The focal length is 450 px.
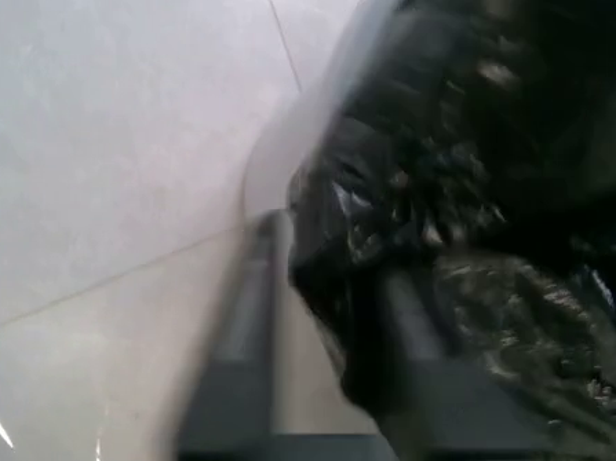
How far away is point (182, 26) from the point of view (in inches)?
13.61

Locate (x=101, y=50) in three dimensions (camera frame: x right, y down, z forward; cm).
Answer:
(-15.4, -13.4, 32.7)

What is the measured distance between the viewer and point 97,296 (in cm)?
33.9

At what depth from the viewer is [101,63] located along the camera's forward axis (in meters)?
0.328

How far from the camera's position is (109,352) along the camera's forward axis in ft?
1.134

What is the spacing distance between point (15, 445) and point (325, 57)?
1.318 ft

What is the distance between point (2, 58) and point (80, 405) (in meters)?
0.266

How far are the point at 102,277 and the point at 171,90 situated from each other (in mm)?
155

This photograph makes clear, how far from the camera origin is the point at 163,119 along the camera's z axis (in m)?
0.345

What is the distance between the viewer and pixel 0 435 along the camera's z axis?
326 millimetres

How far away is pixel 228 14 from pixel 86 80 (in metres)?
0.122

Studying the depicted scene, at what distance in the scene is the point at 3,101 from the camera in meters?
0.308

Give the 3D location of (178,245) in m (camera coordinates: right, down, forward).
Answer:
(-0.105, 0.012, 0.357)

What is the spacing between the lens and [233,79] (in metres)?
0.363

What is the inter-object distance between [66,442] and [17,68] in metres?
0.287

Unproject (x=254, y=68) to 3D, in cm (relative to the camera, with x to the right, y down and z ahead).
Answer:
(-4.5, -13.3, 36.8)

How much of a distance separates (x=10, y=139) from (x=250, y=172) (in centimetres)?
17.8

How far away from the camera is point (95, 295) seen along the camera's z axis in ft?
1.112

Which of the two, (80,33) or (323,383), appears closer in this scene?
(80,33)
